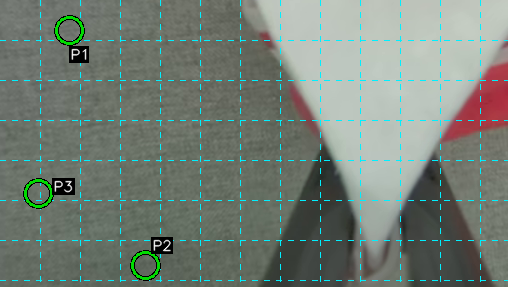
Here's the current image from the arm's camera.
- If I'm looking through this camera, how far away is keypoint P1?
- 0.131 metres.
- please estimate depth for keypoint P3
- 0.139 metres.
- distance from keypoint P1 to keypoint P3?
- 0.045 metres.
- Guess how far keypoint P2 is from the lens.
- 0.142 metres.
